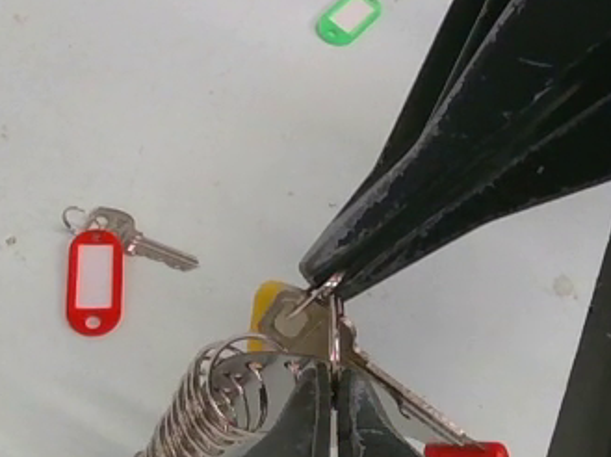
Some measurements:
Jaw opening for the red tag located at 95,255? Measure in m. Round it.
0.02 m.

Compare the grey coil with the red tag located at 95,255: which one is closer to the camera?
The grey coil.

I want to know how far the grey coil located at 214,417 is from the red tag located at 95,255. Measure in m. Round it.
0.16 m.

